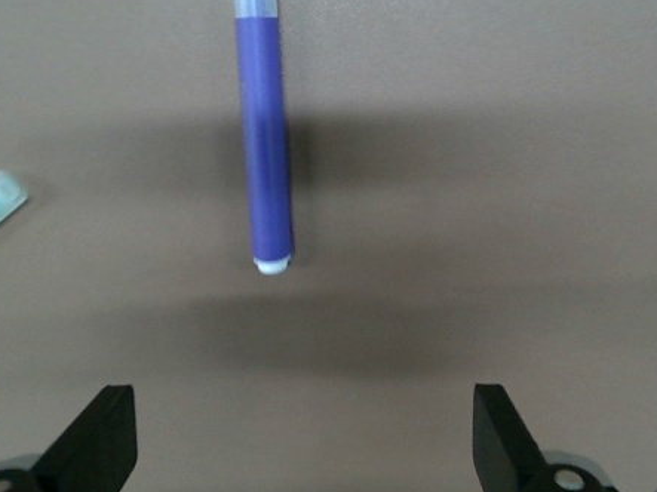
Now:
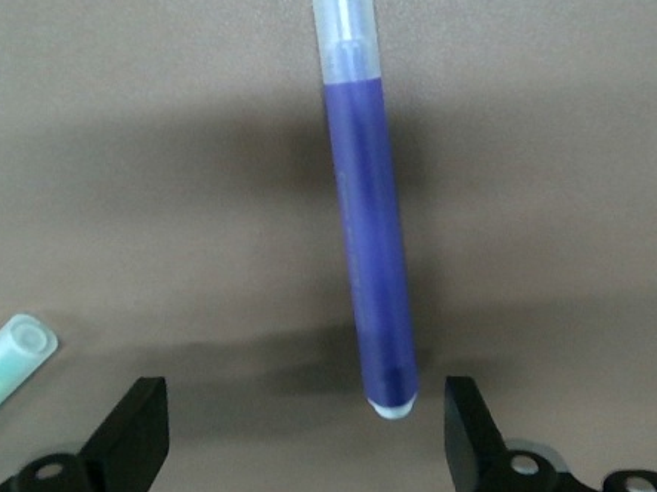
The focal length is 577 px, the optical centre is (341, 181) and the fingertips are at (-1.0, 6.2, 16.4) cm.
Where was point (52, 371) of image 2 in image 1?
[22, 216]
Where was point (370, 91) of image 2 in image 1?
[266, 25]
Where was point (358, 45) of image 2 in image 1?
out of view
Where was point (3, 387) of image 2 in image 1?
out of view
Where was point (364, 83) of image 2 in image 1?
[262, 19]
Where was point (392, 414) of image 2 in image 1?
[269, 266]
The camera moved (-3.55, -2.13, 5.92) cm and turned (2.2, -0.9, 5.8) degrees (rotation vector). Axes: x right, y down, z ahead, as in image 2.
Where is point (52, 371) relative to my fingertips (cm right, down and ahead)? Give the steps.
Match in image 1: (22, 216)
Lens distortion: small
Without the rotation = (22, 216) rotated by (-2.2, 0.9, -5.8) degrees = (39, 269)
Disparity in y = 269 - 371 = -102 px
Pixels from centre = 269 - 181 = 88 px
Depth = (focal length * move down - pixels from centre * move ahead) / disparity = (577 * (-2.13) - 88 * 5.92) / (-102) = (-1229.01 - 520.96) / (-102) = -1749.97 / (-102) = 17.2 cm
Right of the camera = (x - centre x) * depth / focal length = (52 - 341) * 17.2 / 577 = -8.6 cm
Down from the camera = (y - centre y) * depth / focal length = (371 - 181) * 17.2 / 577 = 5.7 cm
Offset = (right, down, depth) - fingertips = (-8.6, 5.7, 17.2) - (-1.0, 6.2, 16.4) = (-7.6, -0.5, 0.8) cm
Would closing now pinch that exact spot? no
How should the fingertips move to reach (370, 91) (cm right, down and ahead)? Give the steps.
Match in image 1: (266, 25)
Lens distortion: small
Without the rotation = (266, 25) rotated by (-2.2, 0.9, -5.8) degrees = (262, 57)
Disparity in x = 262 - 370 = -108 px
Pixels from centre = 262 - 341 = -79 px
Depth = (focal length * move right - pixels from centre * move ahead) / disparity = (577 * (-3.55) - (-79) * 5.92) / (-108) = (-2048.35 - (-467.68)) / (-108) = -1580.67 / (-108) = 14.6 cm
Right of the camera = (x - centre x) * depth / focal length = (370 - 341) * 14.6 / 577 = 0.7 cm
Down from the camera = (y - centre y) * depth / focal length = (91 - 181) * 14.6 / 577 = -2.3 cm
Offset = (right, down, depth) - fingertips = (0.7, -2.3, 14.6) - (-1.0, 6.2, 16.4) = (1.7, -8.5, -1.8) cm
Would closing now pinch that exact spot? no
